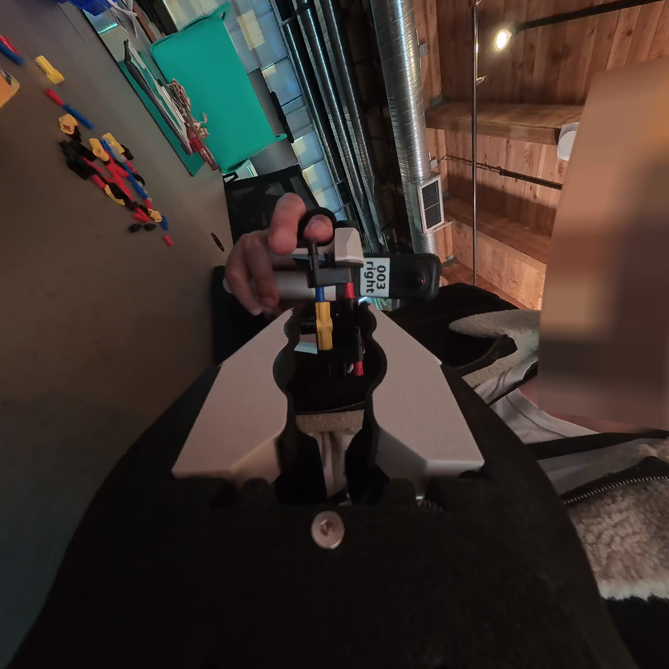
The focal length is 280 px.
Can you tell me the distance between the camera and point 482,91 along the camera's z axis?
308.1 cm

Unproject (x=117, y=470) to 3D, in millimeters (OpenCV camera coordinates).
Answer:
(-48, 30, 63)

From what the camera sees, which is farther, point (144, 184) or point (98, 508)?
point (144, 184)

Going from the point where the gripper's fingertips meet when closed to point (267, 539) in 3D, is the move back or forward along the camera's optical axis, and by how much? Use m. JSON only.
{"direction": "back", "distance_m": 0.104}

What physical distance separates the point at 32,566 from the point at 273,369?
0.290ft

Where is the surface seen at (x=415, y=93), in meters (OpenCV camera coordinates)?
(0.872, -2.594, 3.022)

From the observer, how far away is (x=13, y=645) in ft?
0.234

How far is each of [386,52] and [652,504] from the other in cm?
404.9

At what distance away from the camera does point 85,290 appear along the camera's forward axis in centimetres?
15.2

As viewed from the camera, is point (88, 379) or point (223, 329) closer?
point (88, 379)

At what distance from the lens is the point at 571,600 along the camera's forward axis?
45 millimetres

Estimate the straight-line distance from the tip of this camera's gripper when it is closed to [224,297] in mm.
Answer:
214

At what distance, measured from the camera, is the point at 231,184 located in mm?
1229

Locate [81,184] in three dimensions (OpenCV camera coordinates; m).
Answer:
(-0.178, -0.106, 0.198)

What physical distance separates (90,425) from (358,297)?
229mm

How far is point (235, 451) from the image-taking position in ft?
0.219

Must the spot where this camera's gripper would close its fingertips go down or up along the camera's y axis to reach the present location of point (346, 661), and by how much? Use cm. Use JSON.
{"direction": "down", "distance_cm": 5.7}

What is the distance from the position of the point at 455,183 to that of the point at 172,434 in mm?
5057

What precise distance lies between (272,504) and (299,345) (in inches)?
5.01

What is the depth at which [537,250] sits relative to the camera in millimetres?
3115

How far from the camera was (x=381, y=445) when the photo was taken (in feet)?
0.233

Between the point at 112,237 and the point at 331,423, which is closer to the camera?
the point at 112,237

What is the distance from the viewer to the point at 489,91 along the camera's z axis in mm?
2998

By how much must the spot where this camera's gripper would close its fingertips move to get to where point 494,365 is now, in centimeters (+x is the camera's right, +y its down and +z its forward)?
(19.7, 5.2, 19.2)

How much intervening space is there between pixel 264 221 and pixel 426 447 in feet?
4.238

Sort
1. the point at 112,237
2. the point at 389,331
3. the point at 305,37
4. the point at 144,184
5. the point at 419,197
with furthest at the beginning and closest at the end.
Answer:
the point at 305,37, the point at 419,197, the point at 144,184, the point at 112,237, the point at 389,331

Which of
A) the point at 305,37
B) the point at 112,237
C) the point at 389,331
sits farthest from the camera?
the point at 305,37
